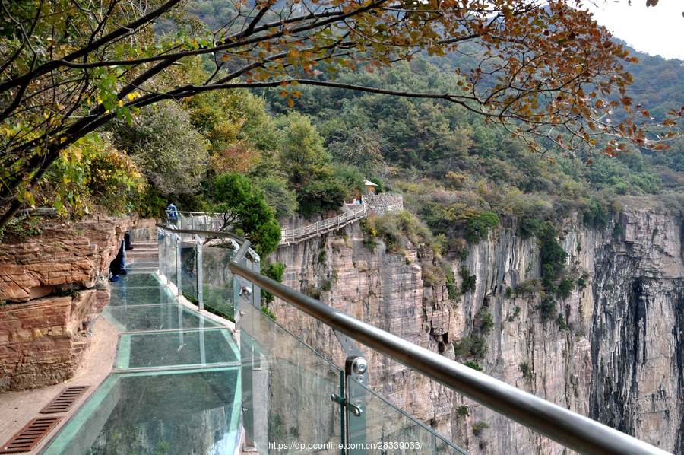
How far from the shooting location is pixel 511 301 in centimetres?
2825

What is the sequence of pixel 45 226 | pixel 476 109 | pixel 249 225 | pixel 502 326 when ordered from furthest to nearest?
pixel 502 326, pixel 249 225, pixel 45 226, pixel 476 109

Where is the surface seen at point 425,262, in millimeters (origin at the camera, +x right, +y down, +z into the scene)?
(3656, 1538, 22547)

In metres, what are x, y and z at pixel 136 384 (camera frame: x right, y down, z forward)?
(-1.17, 0.90, 2.96)

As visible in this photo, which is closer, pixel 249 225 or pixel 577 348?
pixel 249 225

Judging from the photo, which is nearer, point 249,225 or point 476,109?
point 476,109

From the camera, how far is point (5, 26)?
1806mm

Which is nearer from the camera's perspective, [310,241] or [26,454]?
[26,454]

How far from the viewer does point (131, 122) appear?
6.36 ft

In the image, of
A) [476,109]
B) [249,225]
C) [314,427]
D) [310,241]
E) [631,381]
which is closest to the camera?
[314,427]

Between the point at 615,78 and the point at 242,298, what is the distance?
185 cm

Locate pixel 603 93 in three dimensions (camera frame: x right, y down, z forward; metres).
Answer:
(1.12, -0.57, 2.21)

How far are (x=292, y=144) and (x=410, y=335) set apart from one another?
9918mm

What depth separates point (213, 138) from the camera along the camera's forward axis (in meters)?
20.8

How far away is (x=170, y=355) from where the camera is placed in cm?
343

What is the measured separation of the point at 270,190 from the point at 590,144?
1800cm

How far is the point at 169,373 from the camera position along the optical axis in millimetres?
3125

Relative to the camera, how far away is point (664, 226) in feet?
119

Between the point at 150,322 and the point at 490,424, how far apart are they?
2156 cm

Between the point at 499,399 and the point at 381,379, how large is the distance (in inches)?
730

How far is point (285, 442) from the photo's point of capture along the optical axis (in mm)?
1869

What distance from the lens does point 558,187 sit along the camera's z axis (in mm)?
36750

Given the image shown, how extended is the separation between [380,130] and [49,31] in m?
34.2
